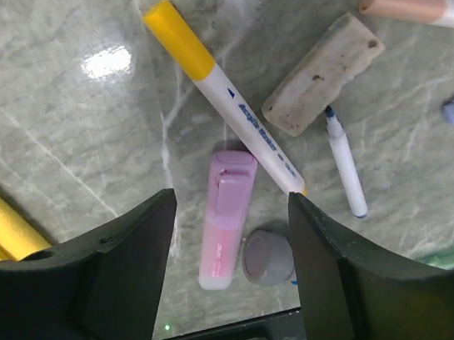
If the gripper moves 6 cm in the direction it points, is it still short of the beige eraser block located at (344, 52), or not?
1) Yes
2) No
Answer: 2) No
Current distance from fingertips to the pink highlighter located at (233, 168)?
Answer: 1.8 cm
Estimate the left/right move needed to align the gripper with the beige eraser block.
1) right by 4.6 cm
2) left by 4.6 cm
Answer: 1) right by 4.6 cm
